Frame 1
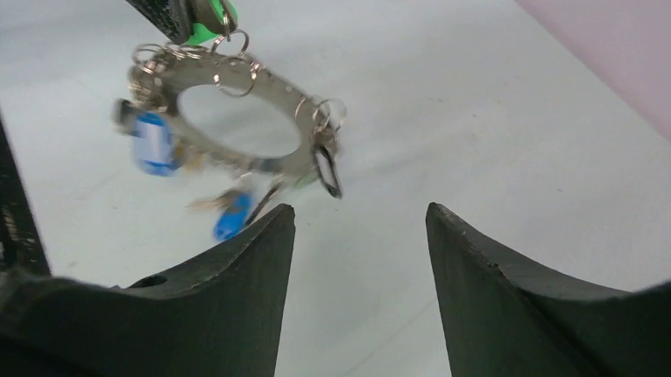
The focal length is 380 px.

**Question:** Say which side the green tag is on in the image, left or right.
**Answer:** left

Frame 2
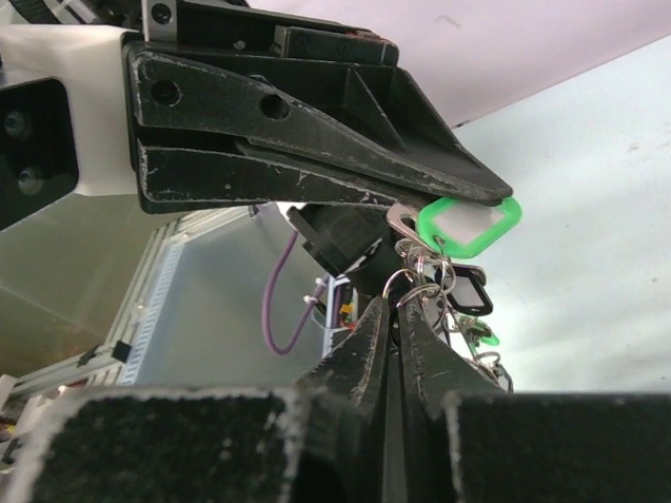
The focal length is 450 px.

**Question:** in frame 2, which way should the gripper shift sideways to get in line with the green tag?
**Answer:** right

